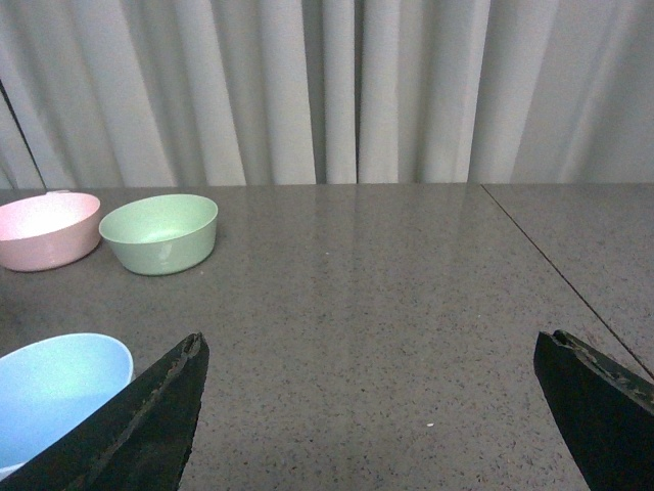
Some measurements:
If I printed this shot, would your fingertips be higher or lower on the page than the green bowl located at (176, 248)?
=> lower
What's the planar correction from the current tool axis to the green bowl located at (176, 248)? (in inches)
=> left by 6.0 inches, then down by 4.8 inches
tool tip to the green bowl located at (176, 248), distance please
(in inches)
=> approx. 12.8 inches
